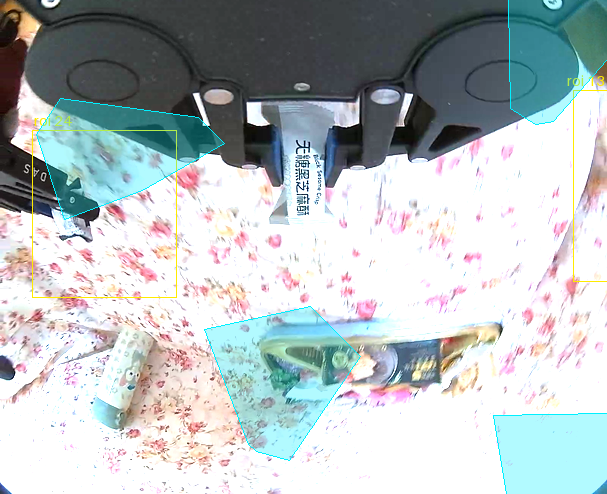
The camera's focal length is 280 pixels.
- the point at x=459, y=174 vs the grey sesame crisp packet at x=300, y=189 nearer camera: The grey sesame crisp packet at x=300, y=189.
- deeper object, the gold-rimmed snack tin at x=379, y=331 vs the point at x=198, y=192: The gold-rimmed snack tin at x=379, y=331.
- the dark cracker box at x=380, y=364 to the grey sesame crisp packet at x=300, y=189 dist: 0.234 m.
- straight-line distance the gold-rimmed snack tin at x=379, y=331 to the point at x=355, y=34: 0.287 m.
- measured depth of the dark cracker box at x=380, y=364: 0.282 m.
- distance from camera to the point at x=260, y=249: 0.263 m.
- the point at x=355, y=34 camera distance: 0.041 m.
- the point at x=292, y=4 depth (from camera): 0.035 m.
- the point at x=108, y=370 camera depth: 0.362 m.
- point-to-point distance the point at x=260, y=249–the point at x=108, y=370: 0.367 m.
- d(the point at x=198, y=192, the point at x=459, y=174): 0.215 m.
